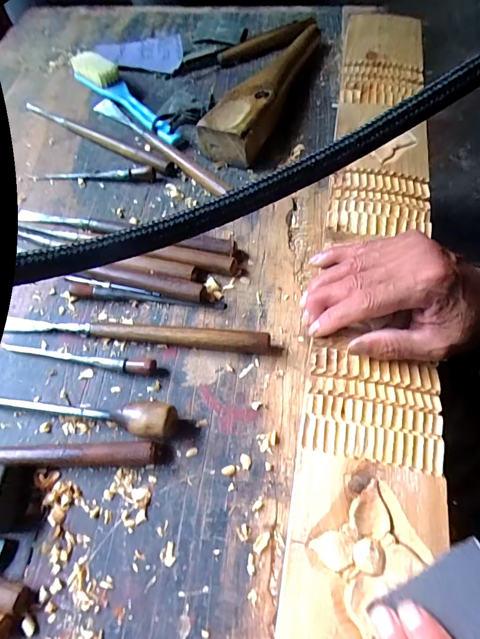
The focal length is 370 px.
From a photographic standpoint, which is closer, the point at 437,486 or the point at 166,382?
the point at 437,486

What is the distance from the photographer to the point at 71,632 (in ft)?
0.810

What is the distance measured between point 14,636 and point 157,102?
22.70 inches

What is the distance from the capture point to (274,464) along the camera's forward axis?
0.937ft

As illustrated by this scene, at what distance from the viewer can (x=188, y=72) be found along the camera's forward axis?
54.4cm

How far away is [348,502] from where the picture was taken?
0.806 ft

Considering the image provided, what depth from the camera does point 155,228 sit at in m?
0.406

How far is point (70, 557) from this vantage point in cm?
26.7

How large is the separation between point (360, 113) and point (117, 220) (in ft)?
1.011

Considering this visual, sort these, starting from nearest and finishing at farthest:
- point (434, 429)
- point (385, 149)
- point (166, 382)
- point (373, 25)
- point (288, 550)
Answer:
point (288, 550) → point (434, 429) → point (166, 382) → point (385, 149) → point (373, 25)

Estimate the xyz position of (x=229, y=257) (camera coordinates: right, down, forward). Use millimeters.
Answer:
(-10, -61, 361)

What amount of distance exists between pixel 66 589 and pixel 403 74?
2.077 feet

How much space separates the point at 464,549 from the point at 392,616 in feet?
0.181

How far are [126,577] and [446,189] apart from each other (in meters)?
1.150

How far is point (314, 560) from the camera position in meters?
0.232

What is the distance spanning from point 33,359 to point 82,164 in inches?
10.09

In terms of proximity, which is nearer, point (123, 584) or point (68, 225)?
point (123, 584)

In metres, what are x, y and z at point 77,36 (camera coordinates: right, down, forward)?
(-0.264, -0.460, 0.603)

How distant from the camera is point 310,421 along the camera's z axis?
27.2 cm

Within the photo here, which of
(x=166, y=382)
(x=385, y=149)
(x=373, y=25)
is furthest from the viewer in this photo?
(x=373, y=25)

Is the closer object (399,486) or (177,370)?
(399,486)

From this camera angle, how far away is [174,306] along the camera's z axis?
14.03 inches

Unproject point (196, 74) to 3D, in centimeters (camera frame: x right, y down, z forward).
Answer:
(-6.3, -35.9, 54.2)
